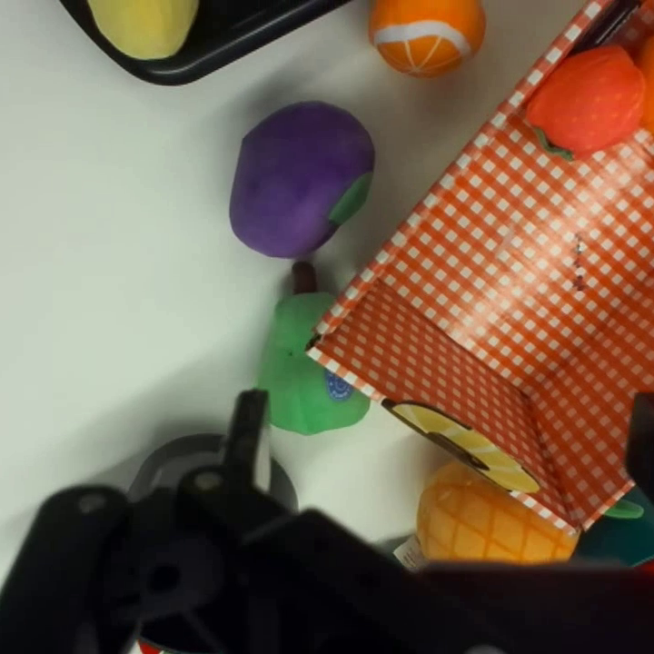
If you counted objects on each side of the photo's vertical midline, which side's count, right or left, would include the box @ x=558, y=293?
Right
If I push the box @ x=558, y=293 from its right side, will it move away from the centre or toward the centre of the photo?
Toward the centre
